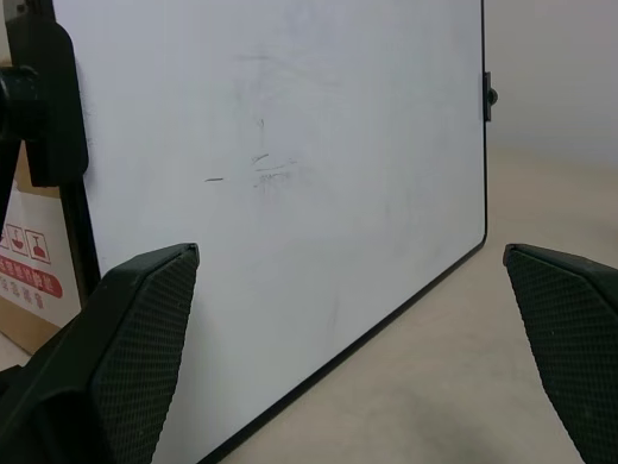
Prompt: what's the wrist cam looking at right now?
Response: A white panel with a dark edge and a few scuff marks, standing over a beige surface, with two dark textured gripper fingers at the sides.

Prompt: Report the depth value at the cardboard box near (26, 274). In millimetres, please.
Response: 152mm

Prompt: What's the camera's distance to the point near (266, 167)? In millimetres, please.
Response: 150mm

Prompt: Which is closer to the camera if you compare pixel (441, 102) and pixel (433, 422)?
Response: pixel (433, 422)

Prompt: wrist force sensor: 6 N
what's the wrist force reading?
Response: The wrist force sensor reads 6 N.

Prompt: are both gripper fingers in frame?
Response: Yes, both are visible.

